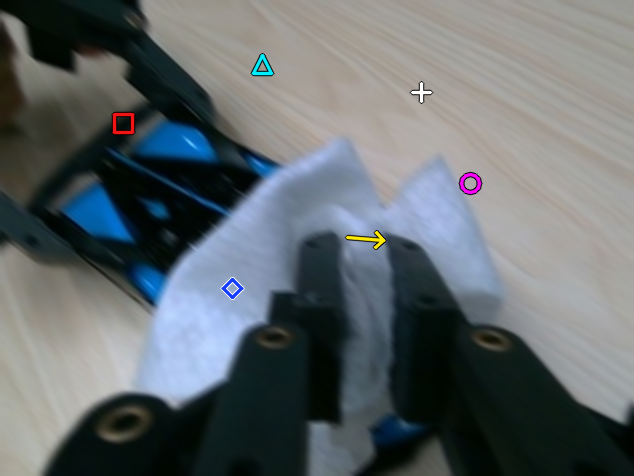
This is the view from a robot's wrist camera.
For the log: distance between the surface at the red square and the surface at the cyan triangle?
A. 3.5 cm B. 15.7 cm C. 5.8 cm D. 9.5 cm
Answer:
D
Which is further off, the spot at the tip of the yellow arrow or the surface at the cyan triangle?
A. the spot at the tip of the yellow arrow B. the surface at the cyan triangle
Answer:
B
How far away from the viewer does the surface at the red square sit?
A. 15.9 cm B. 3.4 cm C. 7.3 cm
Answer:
A
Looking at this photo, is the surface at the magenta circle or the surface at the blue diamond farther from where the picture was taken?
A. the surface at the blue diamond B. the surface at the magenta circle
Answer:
B
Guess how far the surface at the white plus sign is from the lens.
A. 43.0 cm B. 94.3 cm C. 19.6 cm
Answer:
C
